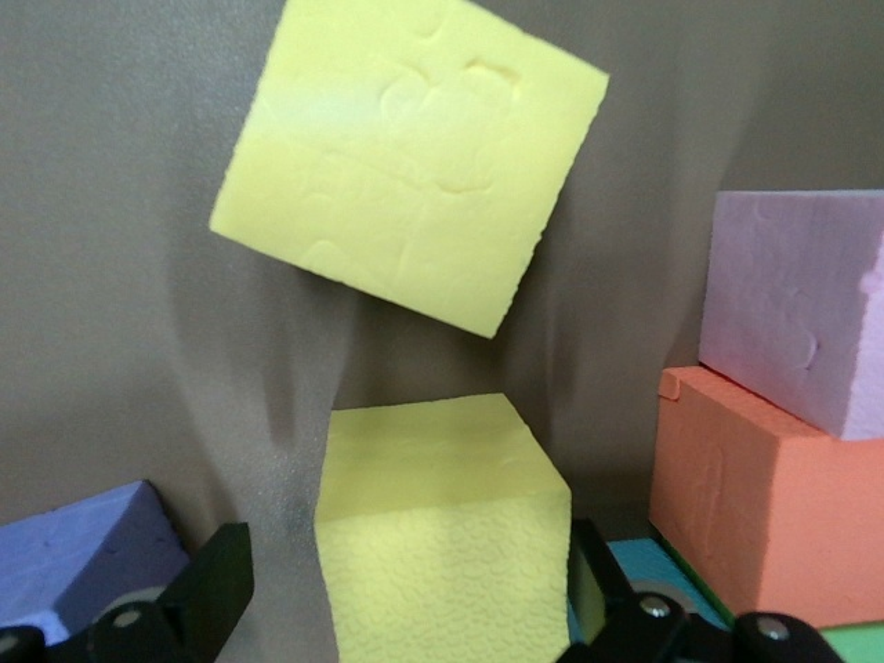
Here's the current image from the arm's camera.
> Q: in the gripper's frame, how should the end effector translate to align with the yellow matte foam cube at (444, 510)?
Right by 0.4 inches, up by 1.0 inches
> how far is the purple block at (793, 316) away from the gripper tips
About 4.9 inches
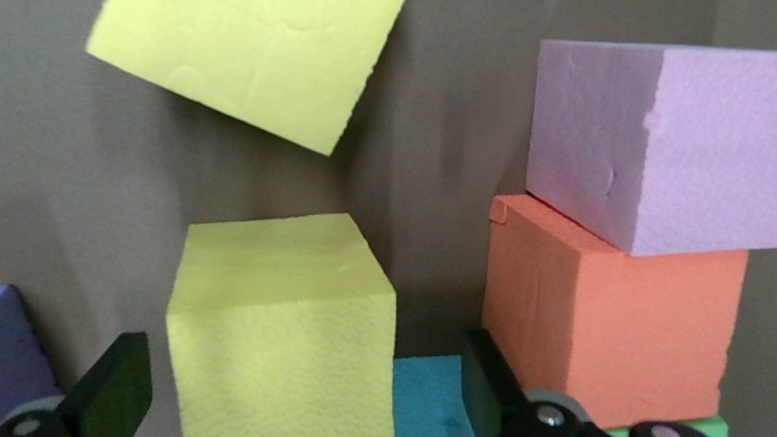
> Q: in the gripper's frame, how should the end effector translate to align with the purple block at (654, 141)?
Right by 3.8 inches, up by 2.5 inches
> how far is the yellow matte foam cube at (281, 307) away from the gripper tips
About 1.3 inches
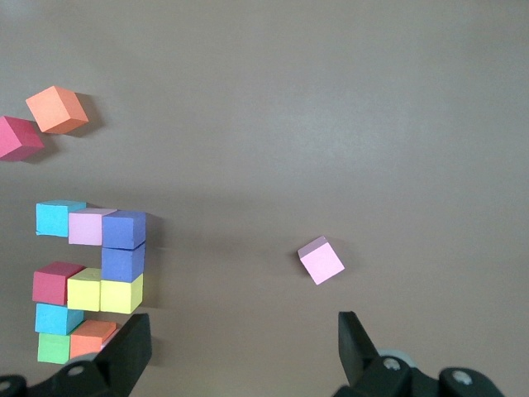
> how far is the pink block at (320, 260) away from the gripper tips
About 17.0 inches
